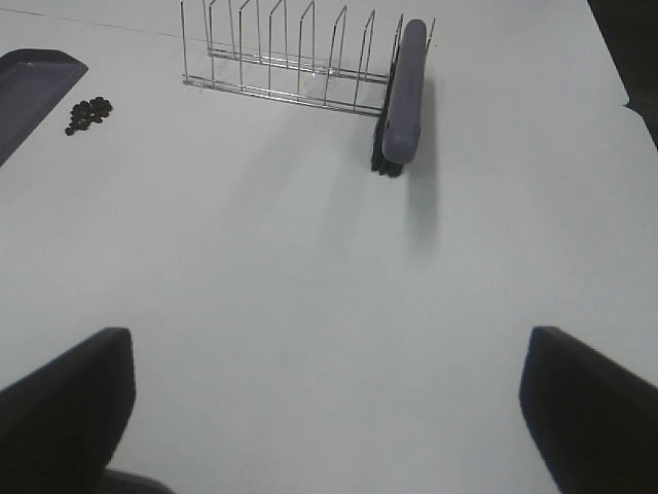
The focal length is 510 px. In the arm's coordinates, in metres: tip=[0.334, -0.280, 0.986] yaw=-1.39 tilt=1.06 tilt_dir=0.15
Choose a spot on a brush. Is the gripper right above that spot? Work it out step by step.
Brush: pixel (403, 93)
Going straight down, the gripper lands: below the image
Gap right in the image ≈ 0.077 m
Gap up in the image ≈ 0.317 m
Image right, in the arm's axes = (cos(yaw), sin(yaw)) = (cos(-1.39), sin(-1.39)) = (0.180, -0.984)
Image up, in the arm's axes = (-sin(yaw), cos(yaw)) = (0.984, 0.180)
Move = gap right × image right + gap up × image up = 0.077 × (0.180, -0.984) + 0.317 × (0.984, 0.180) = (0.326, -0.019) m
New position = tip + move = (0.334, -0.280) + (0.326, -0.019) = (0.660, -0.299) m
Length of the move = √(0.326² + (-0.019)²) = 0.327 m
Lined up (within 0.02 m)? 0.327 ≥ 0.02, so no
